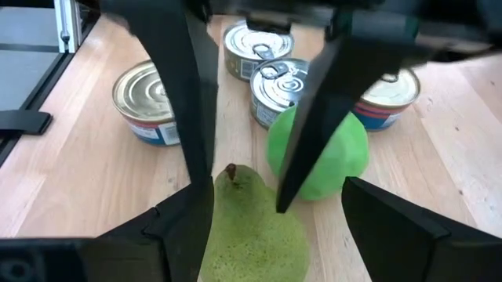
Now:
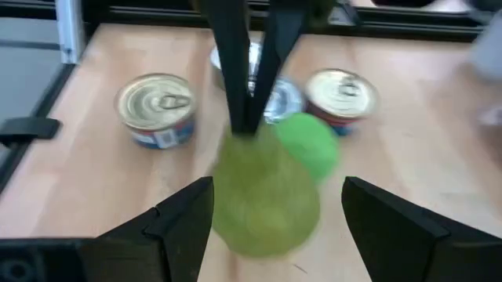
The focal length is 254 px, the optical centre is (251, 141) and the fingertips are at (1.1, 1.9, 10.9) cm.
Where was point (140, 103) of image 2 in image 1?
[142, 91]
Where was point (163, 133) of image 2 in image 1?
[168, 126]
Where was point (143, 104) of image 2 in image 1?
[146, 93]
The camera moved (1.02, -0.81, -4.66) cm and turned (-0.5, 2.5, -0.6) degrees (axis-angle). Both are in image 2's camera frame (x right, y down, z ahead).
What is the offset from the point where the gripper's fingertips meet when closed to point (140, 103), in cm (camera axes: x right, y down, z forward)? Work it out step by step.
In image 1: (142, 91)
Lens distortion: small
With the camera's turn undone = (142, 91) rotated by (0.5, -2.5, 0.6) degrees = (129, 86)
Shift in y = 86 - 103 = -17 px
Pixels from centre = 86 - 141 = -55 px
Depth = (focal length * move down - pixels from centre * move ahead) / shift = (254 * (-0.81) - (-55) * (-4.66)) / (-17) = (-205.74 - 256.3) / (-17) = -462.04 / (-17) = 27.2 cm
Right of the camera ~ -12.1 cm
Down from the camera ~ -4.1 cm
From the fingertips = (right, down, depth) - fingertips = (-12.1, -4.1, 27.2) - (1.1, 1.9, 10.9) = (-13.2, -6.0, 16.3) cm
Would the fingertips close on that exact spot? no
